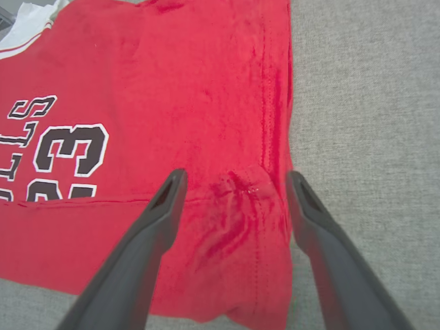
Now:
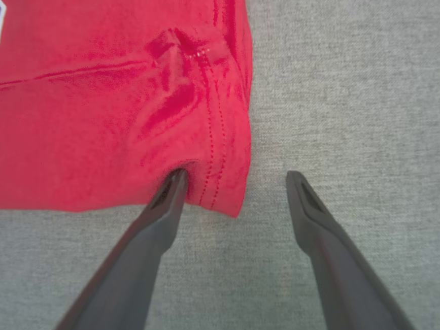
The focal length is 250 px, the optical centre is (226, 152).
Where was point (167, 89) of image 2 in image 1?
[224, 227]
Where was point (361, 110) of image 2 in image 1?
[398, 246]
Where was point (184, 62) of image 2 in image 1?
[238, 201]
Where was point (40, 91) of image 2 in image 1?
[128, 206]
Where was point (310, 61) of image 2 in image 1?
[347, 195]
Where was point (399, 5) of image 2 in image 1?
[435, 143]
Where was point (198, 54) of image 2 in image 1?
[249, 191]
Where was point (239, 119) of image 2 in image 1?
[280, 253]
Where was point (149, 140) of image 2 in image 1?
[206, 267]
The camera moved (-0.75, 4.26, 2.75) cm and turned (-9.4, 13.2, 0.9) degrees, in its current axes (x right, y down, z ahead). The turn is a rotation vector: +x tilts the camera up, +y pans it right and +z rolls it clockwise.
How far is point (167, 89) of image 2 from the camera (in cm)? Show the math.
In image 1: (224, 227)
Lens distortion: small
Corrected for the turn = (224, 227) rotated by (9.4, -13.2, -0.9) degrees = (167, 186)
Parallax in y = 186 - 89 = 97 px
Pixels from centre = 186 - 152 = 34 px
Depth = (focal length * move down - pixels from centre * move ahead) / parallax = (250 * 4.26 - 34 * 2.75) / 97 = (1065 - 93.5) / 97 = 971.5 / 97 = 10.0 cm
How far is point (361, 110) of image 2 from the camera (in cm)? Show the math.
In image 1: (398, 246)
Lens distortion: small
Corrected for the turn = (398, 246) rotated by (9.4, -13.2, -0.9) degrees = (319, 192)
Parallax in y = 192 - 110 = 82 px
Pixels from centre = 192 - 152 = 40 px
Depth = (focal length * move down - pixels from centre * move ahead) / parallax = (250 * 4.26 - 40 * 2.75) / 82 = (1065 - 110) / 82 = 955 / 82 = 11.6 cm
